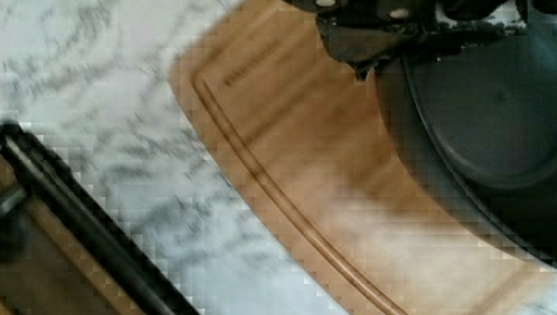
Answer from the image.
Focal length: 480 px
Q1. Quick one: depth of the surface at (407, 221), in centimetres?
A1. Approximately 32.8 centimetres

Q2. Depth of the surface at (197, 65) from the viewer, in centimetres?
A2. Approximately 34.6 centimetres

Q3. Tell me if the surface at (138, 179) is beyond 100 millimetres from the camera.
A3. Yes

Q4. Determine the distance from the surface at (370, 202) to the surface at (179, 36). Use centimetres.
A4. Approximately 19.0 centimetres

